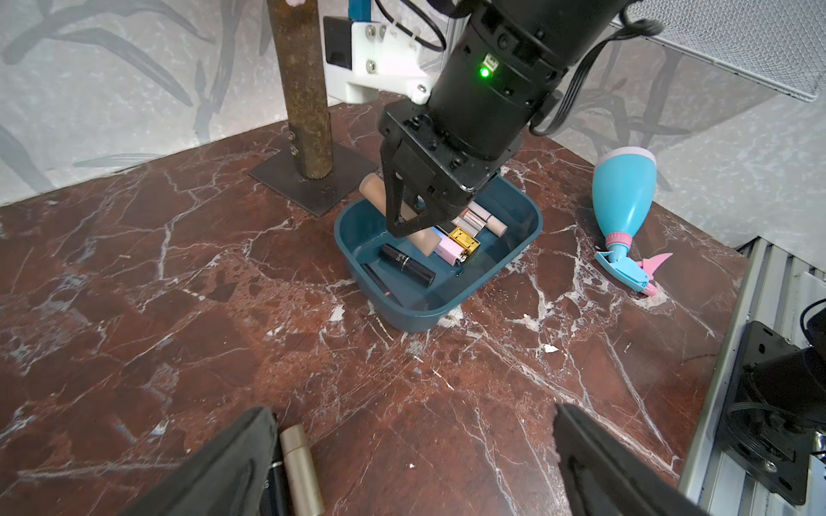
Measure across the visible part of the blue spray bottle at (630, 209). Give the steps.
Actual size ~ 21.0 cm
Edges: (628, 146), (634, 289)
Apparent size = sqrt((634 - 628)**2 + (289 - 146)**2) = 143 px
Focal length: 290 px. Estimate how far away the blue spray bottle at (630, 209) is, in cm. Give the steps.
Depth = focal length * actual size / apparent size = 290 * 21.0 / 143 = 42.6 cm
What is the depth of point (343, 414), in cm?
27.1
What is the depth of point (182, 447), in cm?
24.2
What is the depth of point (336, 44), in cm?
19.1
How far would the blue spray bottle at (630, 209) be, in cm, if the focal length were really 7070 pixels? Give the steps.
Depth = focal length * actual size / apparent size = 7070 * 21.0 / 143 = 1038.3 cm
